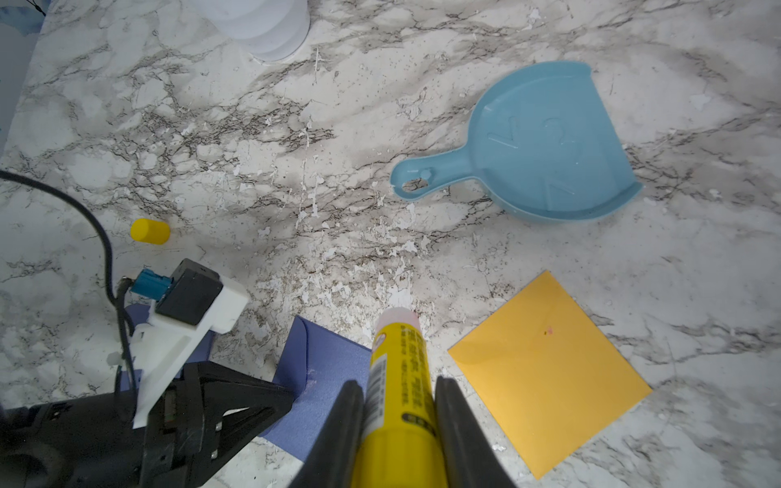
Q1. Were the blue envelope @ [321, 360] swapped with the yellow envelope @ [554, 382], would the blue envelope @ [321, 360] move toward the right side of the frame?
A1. Yes.

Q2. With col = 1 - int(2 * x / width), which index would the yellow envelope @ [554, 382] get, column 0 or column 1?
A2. Column 0.

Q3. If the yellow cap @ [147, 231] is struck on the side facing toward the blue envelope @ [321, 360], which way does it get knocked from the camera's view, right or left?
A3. Left.

